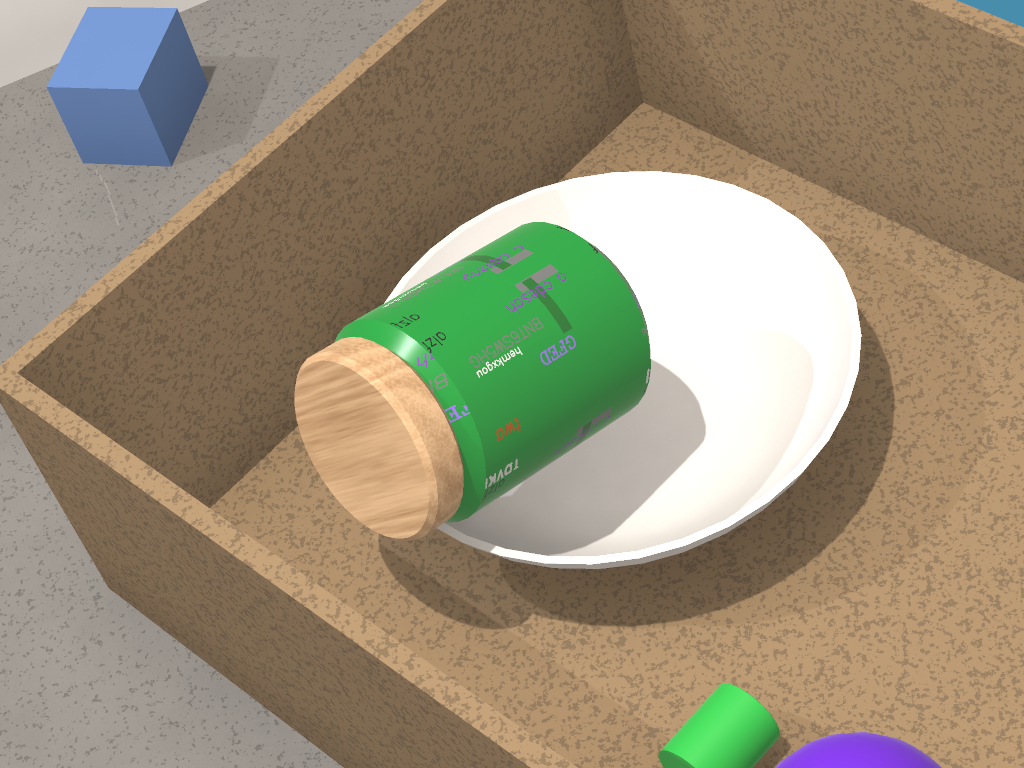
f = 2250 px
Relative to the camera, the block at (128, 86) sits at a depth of 920 millimetres.
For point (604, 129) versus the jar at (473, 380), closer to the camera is the jar at (473, 380).
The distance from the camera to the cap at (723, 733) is 694 millimetres.
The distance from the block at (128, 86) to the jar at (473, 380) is 291 millimetres.
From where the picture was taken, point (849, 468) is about 778 millimetres away.
